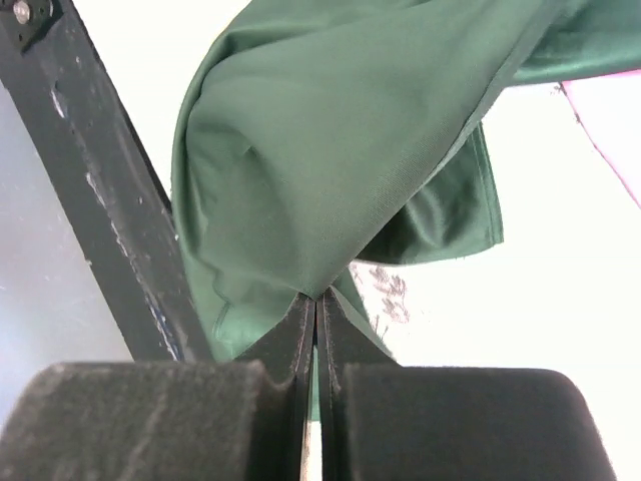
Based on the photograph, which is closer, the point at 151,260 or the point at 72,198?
the point at 151,260

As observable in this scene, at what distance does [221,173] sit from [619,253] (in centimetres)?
26.1

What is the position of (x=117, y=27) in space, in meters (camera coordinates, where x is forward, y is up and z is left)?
(0.339, 0.189, 0.177)

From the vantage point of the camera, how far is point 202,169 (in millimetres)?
290

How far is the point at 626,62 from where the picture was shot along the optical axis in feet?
0.659

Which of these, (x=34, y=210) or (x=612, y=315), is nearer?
(x=612, y=315)

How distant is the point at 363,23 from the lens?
23.8 centimetres

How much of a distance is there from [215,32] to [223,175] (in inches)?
4.58

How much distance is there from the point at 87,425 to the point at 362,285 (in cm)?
26.5

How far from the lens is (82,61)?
363 mm

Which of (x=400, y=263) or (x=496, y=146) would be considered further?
(x=400, y=263)

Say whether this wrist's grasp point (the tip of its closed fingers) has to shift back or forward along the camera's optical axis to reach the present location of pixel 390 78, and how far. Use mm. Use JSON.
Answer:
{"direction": "forward", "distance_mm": 67}

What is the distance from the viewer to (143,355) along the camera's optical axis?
0.391 meters

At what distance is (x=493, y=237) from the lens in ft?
0.827

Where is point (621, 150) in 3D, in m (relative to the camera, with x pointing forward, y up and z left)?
(0.215, 0.052, -0.166)

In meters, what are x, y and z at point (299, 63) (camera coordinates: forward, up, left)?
(0.247, 0.114, 0.013)

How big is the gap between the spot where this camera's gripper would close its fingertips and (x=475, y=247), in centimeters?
15.0

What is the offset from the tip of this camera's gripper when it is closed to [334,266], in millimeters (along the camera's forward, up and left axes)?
(4, 11, -6)

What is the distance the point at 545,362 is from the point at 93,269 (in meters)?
0.408

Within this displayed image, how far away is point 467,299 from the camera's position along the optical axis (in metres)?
0.265

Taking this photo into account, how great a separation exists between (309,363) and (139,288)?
0.346 meters

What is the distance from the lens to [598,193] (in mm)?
227

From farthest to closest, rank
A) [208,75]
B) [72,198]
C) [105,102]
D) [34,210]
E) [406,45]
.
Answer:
[34,210] → [72,198] → [105,102] → [208,75] → [406,45]

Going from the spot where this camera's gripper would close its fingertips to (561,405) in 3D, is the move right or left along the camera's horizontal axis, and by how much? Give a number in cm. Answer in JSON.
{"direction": "right", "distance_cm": 2.1}

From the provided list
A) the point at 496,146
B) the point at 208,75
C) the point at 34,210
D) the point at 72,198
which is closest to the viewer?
the point at 496,146

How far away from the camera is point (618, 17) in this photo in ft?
0.652

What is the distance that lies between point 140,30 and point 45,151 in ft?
0.558
